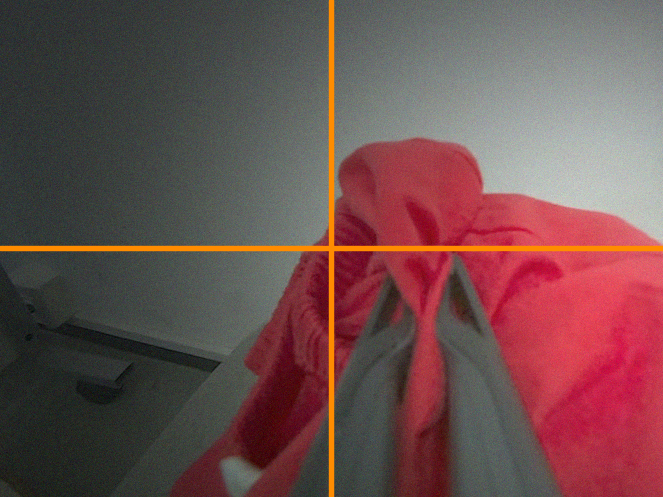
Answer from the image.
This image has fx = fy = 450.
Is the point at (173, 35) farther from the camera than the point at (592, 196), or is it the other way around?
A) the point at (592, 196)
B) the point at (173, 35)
B
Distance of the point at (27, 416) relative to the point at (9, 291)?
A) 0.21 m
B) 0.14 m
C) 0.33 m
A
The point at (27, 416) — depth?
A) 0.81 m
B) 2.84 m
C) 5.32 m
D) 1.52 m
A
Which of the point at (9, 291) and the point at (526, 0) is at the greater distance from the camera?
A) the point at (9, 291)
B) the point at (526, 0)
A
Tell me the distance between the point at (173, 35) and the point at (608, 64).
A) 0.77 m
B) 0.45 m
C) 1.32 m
B
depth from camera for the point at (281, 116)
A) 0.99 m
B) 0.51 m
B
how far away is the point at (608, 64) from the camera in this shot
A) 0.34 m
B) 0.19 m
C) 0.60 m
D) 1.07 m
A
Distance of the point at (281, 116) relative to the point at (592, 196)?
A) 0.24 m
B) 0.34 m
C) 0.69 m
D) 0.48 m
B
